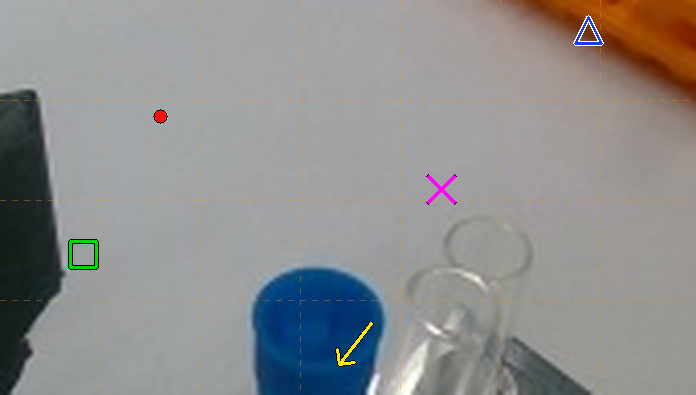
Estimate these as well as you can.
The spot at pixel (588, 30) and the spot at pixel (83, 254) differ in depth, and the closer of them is the spot at pixel (83, 254).
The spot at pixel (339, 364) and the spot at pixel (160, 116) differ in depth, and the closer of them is the spot at pixel (339, 364).
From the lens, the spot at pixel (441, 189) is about 32.2cm away.
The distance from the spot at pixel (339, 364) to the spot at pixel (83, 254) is 18.9cm.
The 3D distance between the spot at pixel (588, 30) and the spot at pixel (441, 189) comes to 13.7cm.
